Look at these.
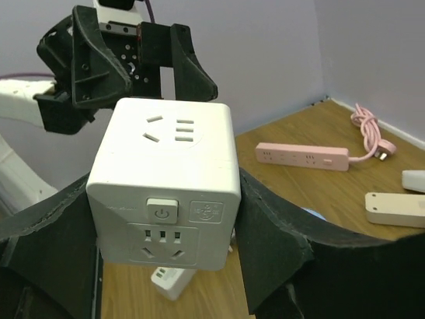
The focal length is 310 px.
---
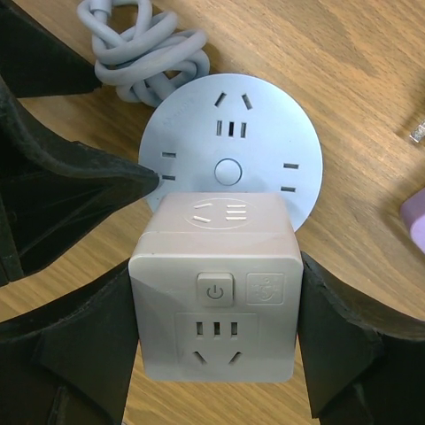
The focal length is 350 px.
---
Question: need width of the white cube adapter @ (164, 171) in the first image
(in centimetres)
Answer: Probably around 5.6 cm.

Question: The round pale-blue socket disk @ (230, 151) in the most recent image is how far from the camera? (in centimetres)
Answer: Roughly 18.6 cm.

